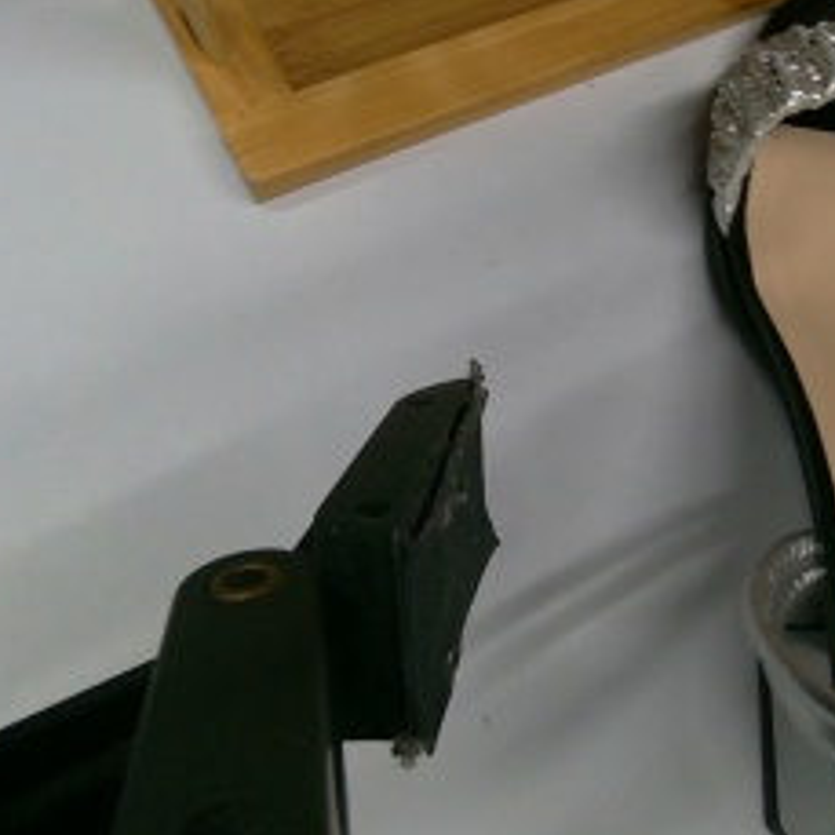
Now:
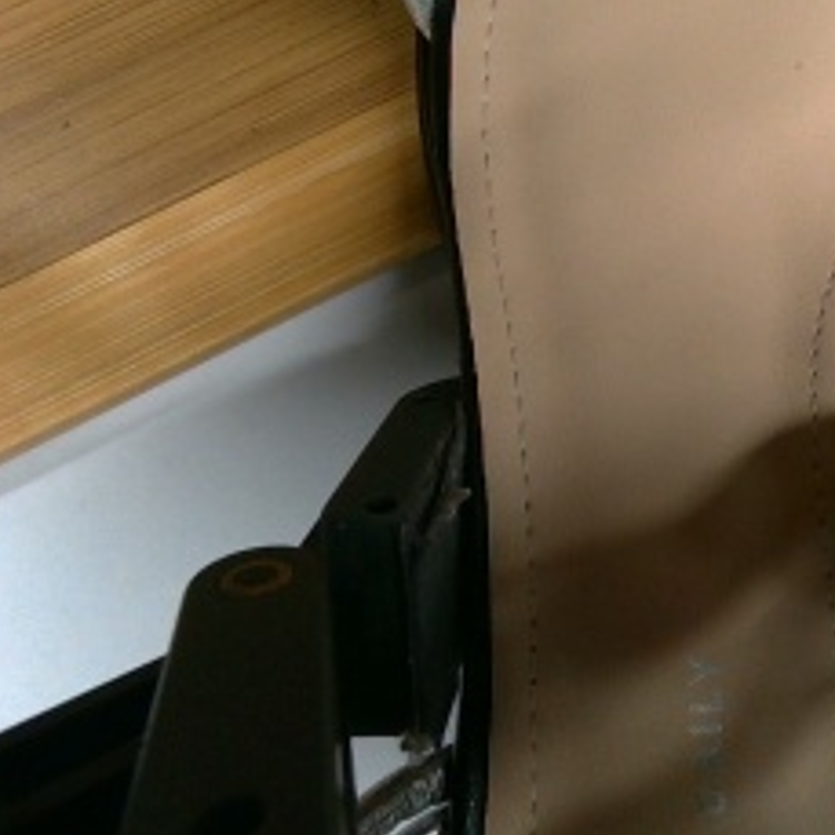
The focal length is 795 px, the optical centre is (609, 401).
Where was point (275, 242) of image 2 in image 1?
[514, 56]
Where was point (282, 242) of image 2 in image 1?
[517, 56]
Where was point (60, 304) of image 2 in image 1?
[401, 75]
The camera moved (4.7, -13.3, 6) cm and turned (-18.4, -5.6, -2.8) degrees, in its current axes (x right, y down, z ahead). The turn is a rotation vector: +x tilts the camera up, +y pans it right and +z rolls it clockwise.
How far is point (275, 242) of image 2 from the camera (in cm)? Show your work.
Same point in image 1: (514, 56)
Lens distortion: small
Corrected for the turn = (514, 56) rotated by (18.4, 5.6, 2.8) degrees = (608, -311)
Disparity in y = -311 - 242 = -553 px
Pixels from centre = -311 - 401 = -712 px
Depth = (focal length × move down - pixels from centre × move ahead) / disparity = (795 × (-13.3) - (-712) × 6) / (-553) = (-10573.5 - (-4272)) / (-553) = -6301.5 / (-553) = 11.4 cm
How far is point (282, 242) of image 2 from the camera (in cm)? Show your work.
Same point in image 1: (517, 56)
Lens distortion: small
Corrected for the turn = (517, 56) rotated by (18.4, 5.6, 2.8) degrees = (612, -311)
Disparity in y = -311 - 242 = -553 px
Pixels from centre = -311 - 401 = -712 px
Depth = (focal length × move down - pixels from centre × move ahead) / disparity = (795 × (-13.3) - (-712) × 6) / (-553) = (-10573.5 - (-4272)) / (-553) = -6301.5 / (-553) = 11.4 cm
